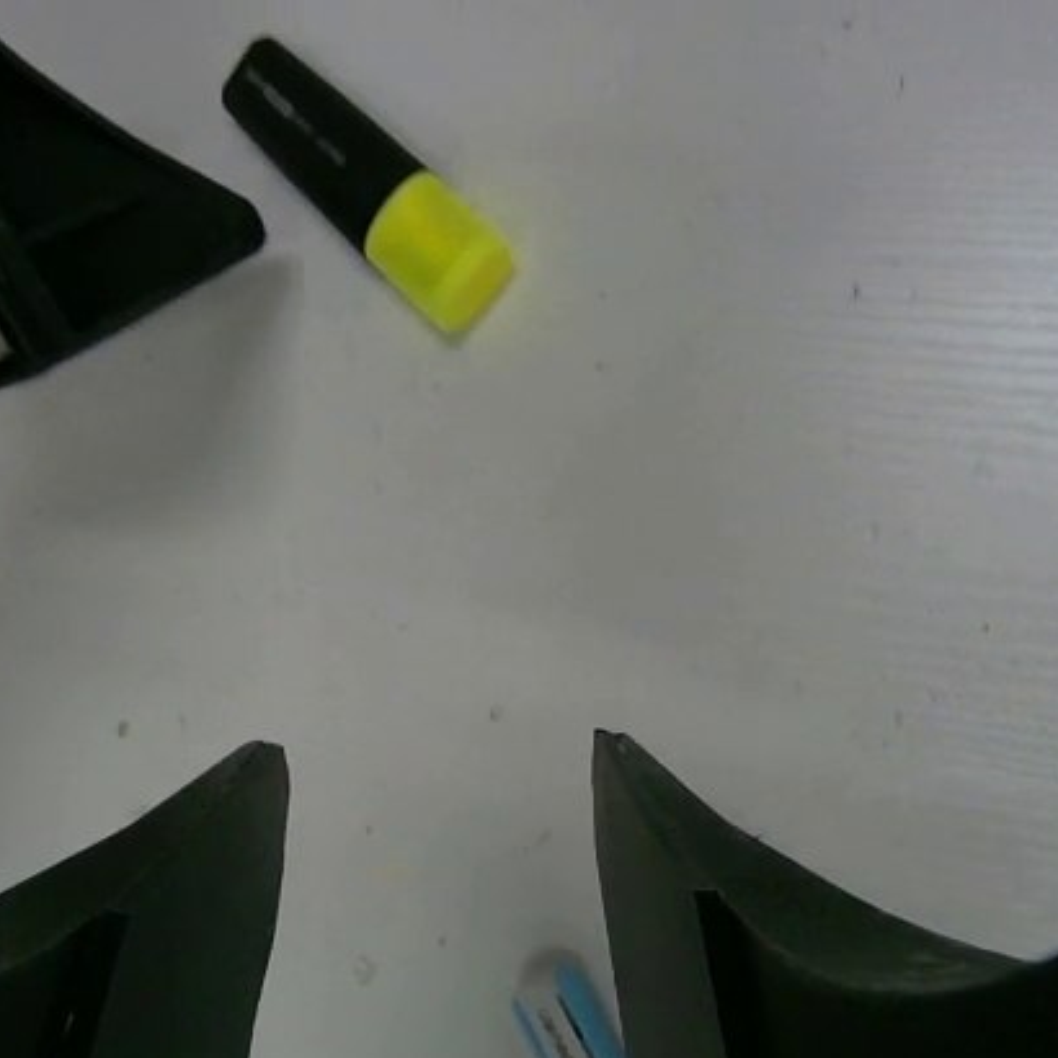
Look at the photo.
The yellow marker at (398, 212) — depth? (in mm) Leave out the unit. 250
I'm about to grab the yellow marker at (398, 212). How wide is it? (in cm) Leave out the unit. 2.5
